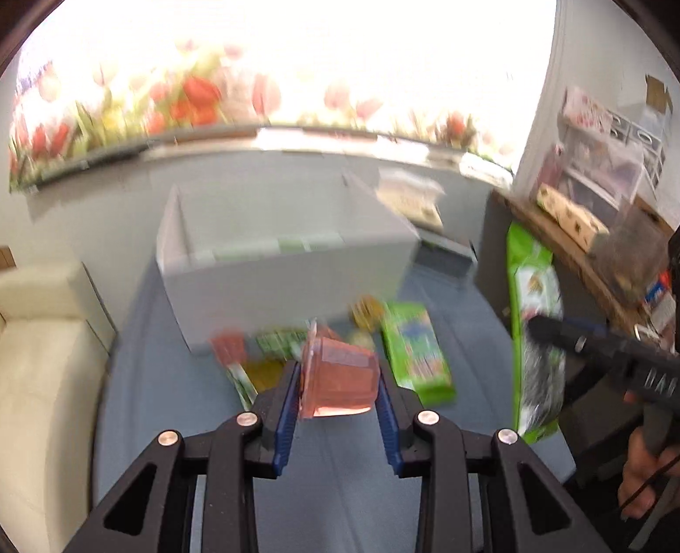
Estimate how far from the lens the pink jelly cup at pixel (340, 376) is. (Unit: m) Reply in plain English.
About 0.093 m.
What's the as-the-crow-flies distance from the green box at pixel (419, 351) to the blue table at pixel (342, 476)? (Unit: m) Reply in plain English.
0.172 m or so.
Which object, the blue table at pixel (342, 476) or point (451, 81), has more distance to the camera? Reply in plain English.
Point (451, 81) lies farther out.
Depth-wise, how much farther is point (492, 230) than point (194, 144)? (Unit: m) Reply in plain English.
My estimate is 0.297 m.
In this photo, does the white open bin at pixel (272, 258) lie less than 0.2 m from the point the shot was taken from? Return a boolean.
False
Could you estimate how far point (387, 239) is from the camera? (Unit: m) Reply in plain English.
Point (387, 239) sits about 0.294 m away.
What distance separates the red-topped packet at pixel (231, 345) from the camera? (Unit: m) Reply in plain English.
Maybe 0.261 m.
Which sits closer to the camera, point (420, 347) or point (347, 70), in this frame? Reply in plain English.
I'd say point (420, 347).
